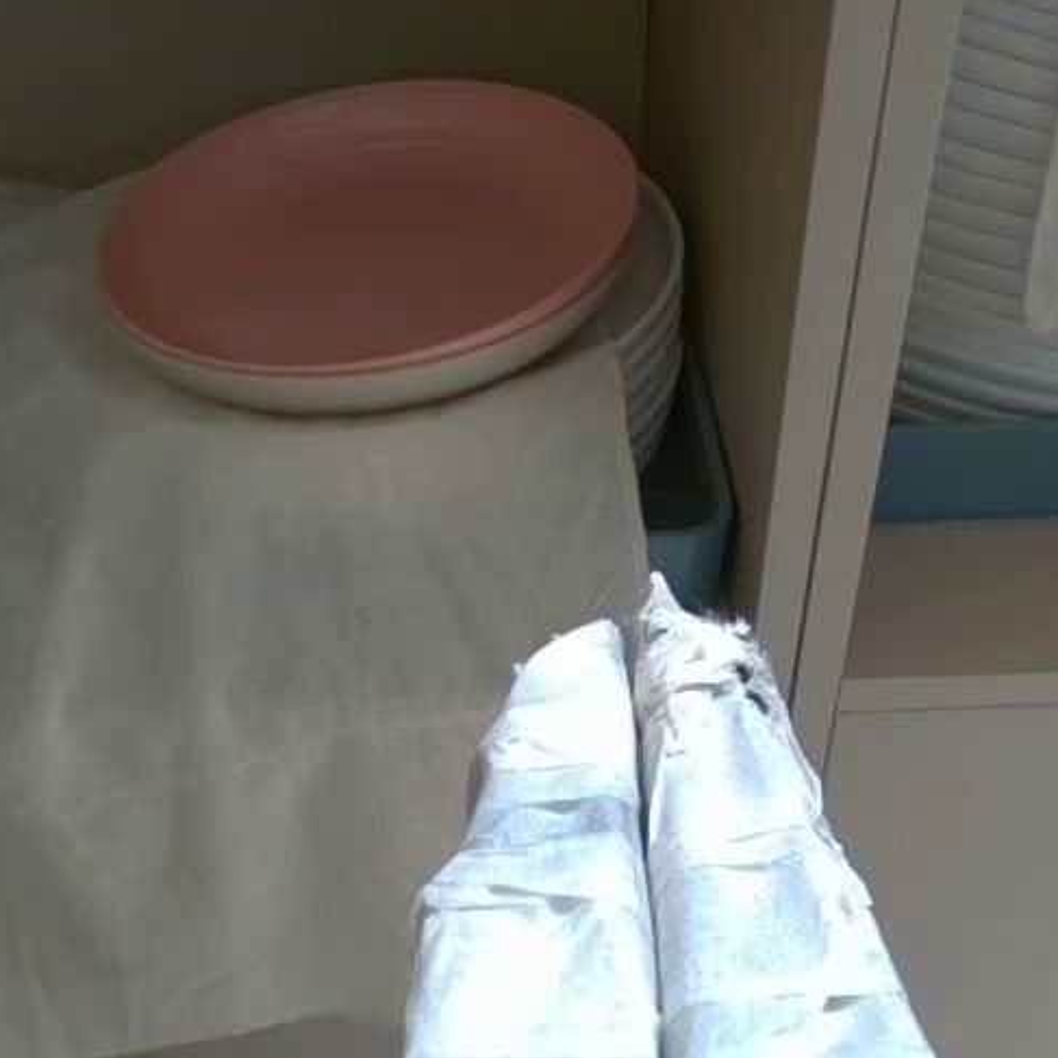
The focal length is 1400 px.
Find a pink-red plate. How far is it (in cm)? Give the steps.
Location: (389, 224)
Edges: (101, 252), (638, 207)
Size in pixels = √((638 − 101)² + (252 − 207)²) = 539 px
Real size ≈ 19.1 cm
Depth = focal length × real size ÷ size in pixels = 1400 × 19.1 ÷ 539 = 49.6 cm
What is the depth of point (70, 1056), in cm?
54.0
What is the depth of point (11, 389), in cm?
47.1
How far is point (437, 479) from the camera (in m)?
0.44
